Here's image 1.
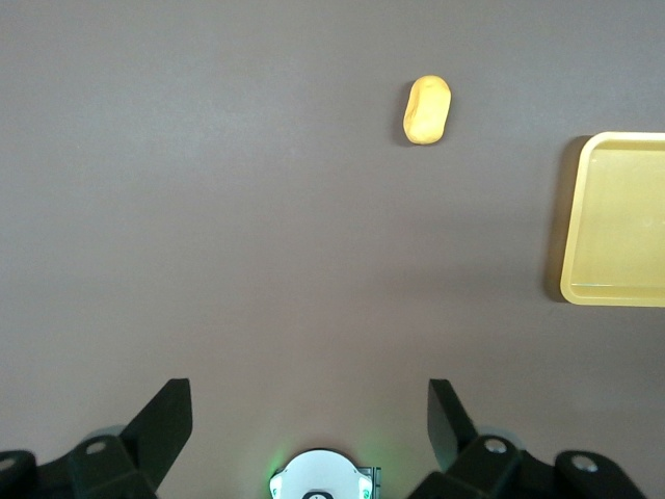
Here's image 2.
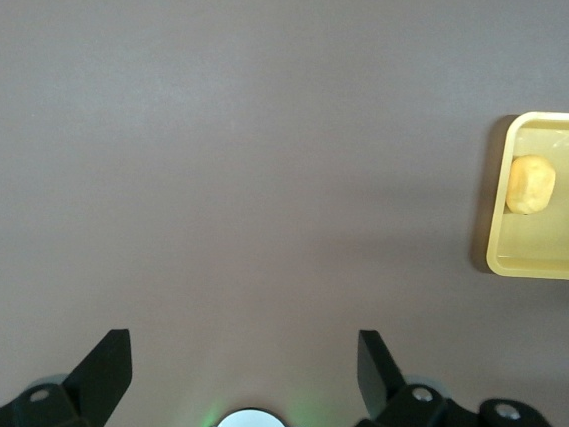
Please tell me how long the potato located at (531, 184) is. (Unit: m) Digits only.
0.091

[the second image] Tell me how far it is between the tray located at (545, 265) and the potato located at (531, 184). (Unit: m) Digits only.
0.151

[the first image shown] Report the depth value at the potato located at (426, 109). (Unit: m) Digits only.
0.542

